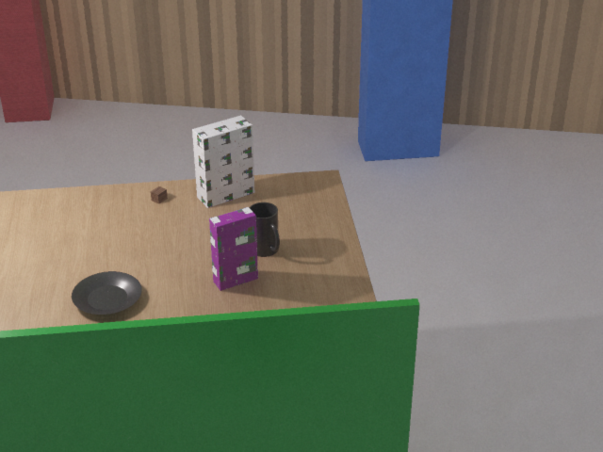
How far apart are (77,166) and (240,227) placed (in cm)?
247.6

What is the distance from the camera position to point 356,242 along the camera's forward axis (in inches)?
100.35

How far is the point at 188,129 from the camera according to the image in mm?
4896

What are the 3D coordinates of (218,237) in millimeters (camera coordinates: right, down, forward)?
(-190, 27, 2300)

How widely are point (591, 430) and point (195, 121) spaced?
2529mm

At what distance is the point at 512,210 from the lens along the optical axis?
4.30 m

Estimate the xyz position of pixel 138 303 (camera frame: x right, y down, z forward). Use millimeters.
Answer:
(-378, 181, 2349)

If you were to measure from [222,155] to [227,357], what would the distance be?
0.81 metres

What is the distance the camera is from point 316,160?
465.1 centimetres

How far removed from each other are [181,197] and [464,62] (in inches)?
94.32

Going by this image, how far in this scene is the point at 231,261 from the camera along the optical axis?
2355mm

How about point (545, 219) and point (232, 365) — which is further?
point (545, 219)

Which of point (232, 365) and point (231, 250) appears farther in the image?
point (231, 250)

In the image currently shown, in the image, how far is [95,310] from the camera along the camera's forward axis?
2.31 metres

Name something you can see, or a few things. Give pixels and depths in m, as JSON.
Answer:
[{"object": "mug", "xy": [267, 228], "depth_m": 2.452}, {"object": "box", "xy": [223, 161], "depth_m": 2.632}]

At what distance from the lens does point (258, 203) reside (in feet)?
8.17

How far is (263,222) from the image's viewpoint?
8.006ft
